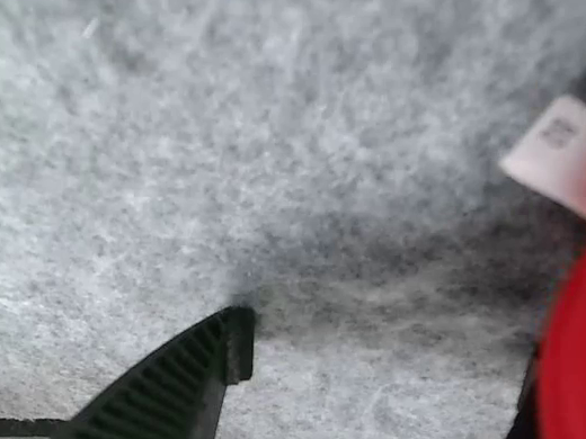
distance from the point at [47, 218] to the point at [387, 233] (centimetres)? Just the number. 6.2
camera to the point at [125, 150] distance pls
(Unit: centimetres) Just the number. 8.1
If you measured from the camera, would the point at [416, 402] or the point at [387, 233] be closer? point at [387, 233]
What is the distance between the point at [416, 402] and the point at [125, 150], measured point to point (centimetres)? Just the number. 8.5
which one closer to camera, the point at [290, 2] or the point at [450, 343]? point at [290, 2]
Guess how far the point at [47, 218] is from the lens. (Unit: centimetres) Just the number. 9.5
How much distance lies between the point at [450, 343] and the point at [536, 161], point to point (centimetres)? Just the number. 4.4
